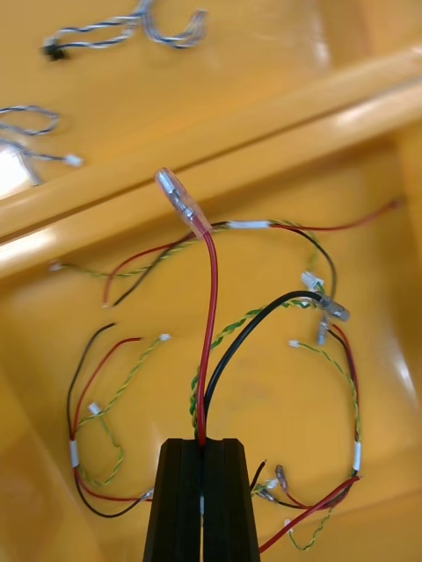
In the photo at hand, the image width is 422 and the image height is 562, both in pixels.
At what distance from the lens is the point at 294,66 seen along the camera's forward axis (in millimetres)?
203

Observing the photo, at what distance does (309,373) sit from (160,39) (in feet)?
0.773

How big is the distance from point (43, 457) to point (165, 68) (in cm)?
28.2

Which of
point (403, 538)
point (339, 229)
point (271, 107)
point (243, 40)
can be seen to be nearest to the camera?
point (271, 107)

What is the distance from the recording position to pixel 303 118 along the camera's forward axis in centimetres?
15.1

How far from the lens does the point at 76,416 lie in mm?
250

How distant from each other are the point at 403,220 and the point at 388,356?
0.096 meters

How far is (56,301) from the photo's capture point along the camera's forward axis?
0.767 ft

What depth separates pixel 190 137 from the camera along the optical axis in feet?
0.500

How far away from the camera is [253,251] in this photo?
0.750ft

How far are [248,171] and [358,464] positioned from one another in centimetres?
24.3

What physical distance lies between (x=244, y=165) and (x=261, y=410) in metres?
0.180

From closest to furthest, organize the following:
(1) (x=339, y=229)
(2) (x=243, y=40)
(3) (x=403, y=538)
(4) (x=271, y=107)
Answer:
(4) (x=271, y=107) → (2) (x=243, y=40) → (1) (x=339, y=229) → (3) (x=403, y=538)

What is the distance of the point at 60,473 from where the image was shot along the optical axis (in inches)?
10.42

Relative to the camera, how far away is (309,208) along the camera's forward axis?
0.223m

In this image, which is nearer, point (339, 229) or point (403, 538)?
point (339, 229)

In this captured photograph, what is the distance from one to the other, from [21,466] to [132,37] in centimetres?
28.5

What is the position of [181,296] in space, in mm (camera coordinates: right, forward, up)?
(-15, 234, -11)

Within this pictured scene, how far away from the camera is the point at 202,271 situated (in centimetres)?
23.1

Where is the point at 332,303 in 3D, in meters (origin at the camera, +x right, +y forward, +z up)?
(0.088, 0.236, -0.015)

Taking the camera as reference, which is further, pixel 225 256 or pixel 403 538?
pixel 403 538

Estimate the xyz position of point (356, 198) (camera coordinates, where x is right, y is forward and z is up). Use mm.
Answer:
(98, 222, 53)

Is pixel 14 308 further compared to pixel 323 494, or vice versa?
pixel 323 494
